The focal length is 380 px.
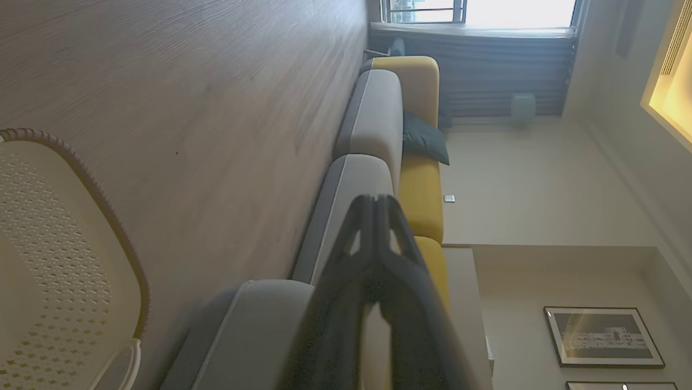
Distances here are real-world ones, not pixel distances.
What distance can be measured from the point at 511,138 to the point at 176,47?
327.9cm

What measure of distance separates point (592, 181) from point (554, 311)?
3.921 ft

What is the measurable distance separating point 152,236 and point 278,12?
92.2 centimetres

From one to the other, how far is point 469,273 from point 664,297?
1324mm

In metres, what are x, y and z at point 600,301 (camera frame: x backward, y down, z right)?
(-2.414, 0.719, 1.693)

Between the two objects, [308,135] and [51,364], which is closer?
[51,364]

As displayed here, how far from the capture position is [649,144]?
2608 millimetres

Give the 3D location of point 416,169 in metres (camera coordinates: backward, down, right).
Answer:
(-2.679, -0.182, 0.504)

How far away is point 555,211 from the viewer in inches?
105.74

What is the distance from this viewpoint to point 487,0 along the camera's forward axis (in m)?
3.342

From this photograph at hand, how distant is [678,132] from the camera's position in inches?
90.68

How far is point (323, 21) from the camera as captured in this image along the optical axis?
1894 mm

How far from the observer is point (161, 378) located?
788 millimetres

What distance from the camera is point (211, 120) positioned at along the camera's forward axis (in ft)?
3.084

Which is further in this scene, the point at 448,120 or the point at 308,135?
the point at 448,120

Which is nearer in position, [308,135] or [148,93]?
[148,93]

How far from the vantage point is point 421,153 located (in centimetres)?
278.8
